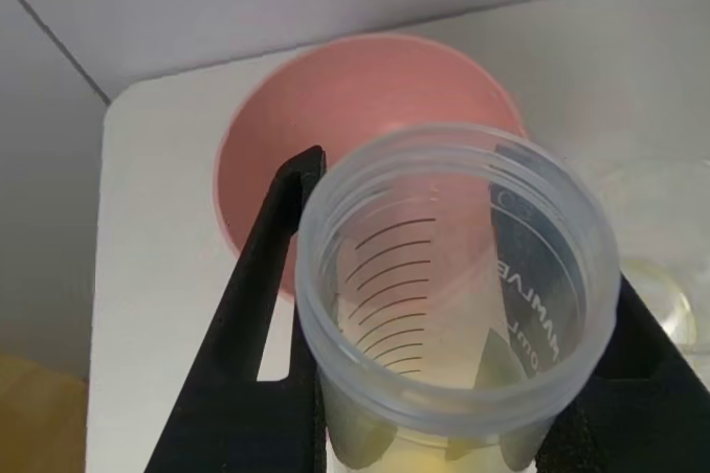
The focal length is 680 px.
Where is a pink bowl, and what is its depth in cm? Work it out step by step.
Pixel: (375, 84)
Opposite edges: (216, 175), (480, 67)
Size in pixels = √((480 - 216)² + (175 - 67)²) = 285 px
Real size ≈ 14.0 cm
Depth = focal length · real size / size in pixels = 680 · 14.0 / 285 = 33.4 cm
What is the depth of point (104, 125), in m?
0.45
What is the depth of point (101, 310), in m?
0.40
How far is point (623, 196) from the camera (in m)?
0.37
